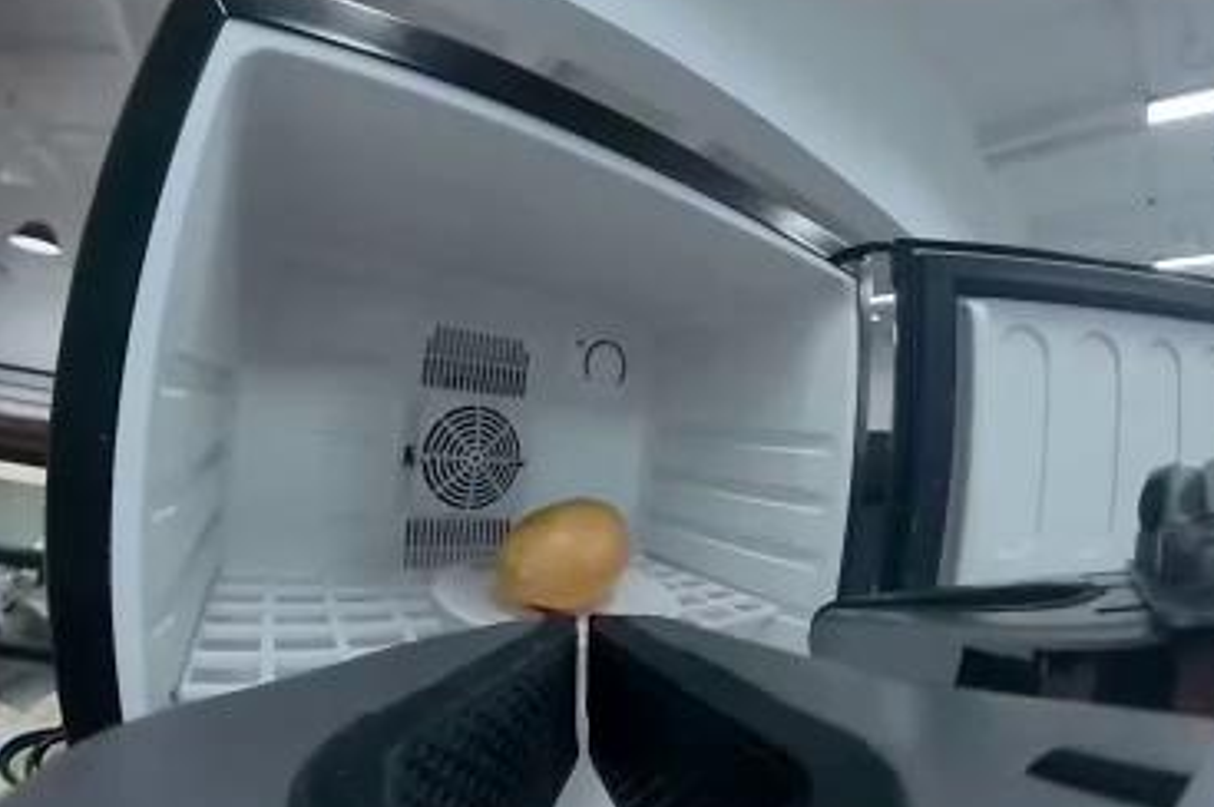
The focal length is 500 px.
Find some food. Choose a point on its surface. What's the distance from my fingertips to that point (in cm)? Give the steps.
Where the fingertips would meet: at (613, 602), depth: about 11.0 cm
Food: at (567, 557), depth: about 27.0 cm
Forward = object depth - fingertip depth = 27.0 - 11.0 = 16.0 cm
Right of the fingertips: about -1.4 cm
Down from the fingertips: about 5.0 cm
Distance = sqrt(forward^2 + right^2 + down^2) = sqrt(16.0^2 + (-1.4)^2 + 5.0^2) = 16.8 cm
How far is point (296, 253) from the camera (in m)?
0.307
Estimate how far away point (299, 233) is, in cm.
27.5
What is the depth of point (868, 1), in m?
2.070
